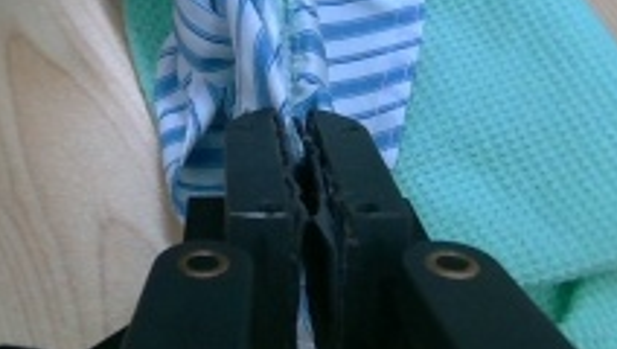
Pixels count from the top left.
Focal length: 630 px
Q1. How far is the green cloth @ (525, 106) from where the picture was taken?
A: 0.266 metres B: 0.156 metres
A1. B

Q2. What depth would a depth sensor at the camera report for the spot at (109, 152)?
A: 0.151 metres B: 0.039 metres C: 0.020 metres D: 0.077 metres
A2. A

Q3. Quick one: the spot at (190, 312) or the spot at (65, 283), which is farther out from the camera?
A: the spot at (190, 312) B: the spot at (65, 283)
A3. B

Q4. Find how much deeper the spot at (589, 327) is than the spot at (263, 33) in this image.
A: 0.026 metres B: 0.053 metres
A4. B

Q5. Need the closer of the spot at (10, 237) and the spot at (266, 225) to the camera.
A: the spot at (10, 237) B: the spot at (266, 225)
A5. B

